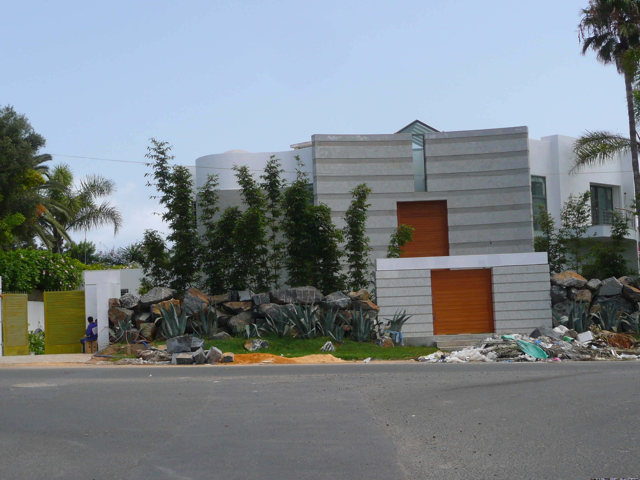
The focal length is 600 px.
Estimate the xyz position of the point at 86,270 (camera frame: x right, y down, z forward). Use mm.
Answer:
(-9609, 1249, 24920)

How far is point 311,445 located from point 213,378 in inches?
232

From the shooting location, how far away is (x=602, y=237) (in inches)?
1056

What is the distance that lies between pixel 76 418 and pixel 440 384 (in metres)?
5.70

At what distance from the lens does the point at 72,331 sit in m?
19.4

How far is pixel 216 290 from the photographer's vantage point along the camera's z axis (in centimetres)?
2042

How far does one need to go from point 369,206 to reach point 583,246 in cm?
1036

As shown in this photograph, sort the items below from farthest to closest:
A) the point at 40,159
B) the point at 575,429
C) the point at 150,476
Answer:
the point at 40,159
the point at 575,429
the point at 150,476

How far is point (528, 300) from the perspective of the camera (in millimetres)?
19704

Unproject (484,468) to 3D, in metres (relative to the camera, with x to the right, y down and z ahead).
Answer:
(1.43, 1.98, 5.25)

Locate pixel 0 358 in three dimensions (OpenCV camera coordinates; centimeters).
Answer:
(-862, 321, 1631)

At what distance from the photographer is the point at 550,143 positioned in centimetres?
2714

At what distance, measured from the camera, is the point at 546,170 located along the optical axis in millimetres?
26689

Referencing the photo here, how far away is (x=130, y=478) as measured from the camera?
199 inches

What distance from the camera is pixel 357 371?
41.7ft

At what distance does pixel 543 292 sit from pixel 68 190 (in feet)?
90.0

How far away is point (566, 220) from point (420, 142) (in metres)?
7.04

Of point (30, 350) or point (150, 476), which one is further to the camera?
point (30, 350)

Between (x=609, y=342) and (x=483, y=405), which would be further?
(x=609, y=342)

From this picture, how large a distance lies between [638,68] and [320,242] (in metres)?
13.3

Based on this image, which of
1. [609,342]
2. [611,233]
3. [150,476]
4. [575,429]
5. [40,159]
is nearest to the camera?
[150,476]

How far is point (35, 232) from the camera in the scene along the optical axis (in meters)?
32.0

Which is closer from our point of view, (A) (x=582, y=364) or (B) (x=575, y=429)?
(B) (x=575, y=429)
